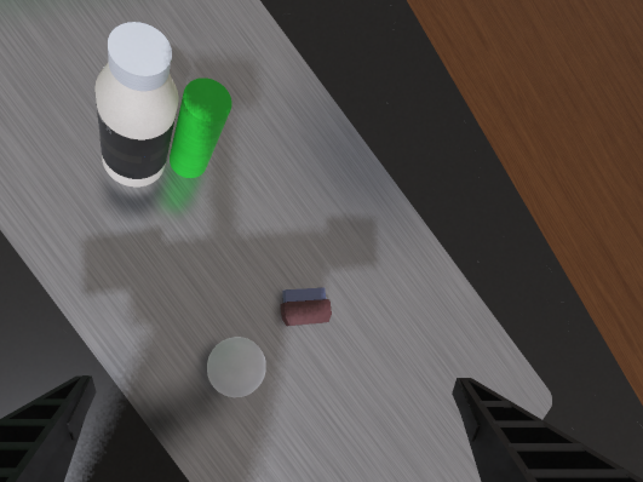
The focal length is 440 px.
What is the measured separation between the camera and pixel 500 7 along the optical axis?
1.989 meters

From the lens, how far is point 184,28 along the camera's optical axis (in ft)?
1.210

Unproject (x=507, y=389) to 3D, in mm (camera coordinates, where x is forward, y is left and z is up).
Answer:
(408, -164, -133)

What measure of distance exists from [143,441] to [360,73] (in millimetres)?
365

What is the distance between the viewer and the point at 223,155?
1.159ft

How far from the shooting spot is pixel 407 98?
45.2cm

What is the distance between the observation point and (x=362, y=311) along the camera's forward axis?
1.209 ft

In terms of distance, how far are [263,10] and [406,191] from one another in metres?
0.212

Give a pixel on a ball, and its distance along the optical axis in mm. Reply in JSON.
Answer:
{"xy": [236, 367], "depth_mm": 276}

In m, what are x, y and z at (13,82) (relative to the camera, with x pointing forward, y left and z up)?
(0.301, 0.220, 0.113)

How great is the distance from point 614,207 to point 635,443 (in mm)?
1768

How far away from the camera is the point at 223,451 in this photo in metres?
0.296

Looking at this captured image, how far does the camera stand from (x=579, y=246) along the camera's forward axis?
179.5cm

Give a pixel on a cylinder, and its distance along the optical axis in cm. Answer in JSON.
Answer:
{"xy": [199, 126], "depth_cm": 26.6}

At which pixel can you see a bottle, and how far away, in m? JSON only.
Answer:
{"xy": [136, 104], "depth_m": 0.228}

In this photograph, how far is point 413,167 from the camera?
0.432m

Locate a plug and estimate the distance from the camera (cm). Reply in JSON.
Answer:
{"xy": [305, 307], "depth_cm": 33.8}
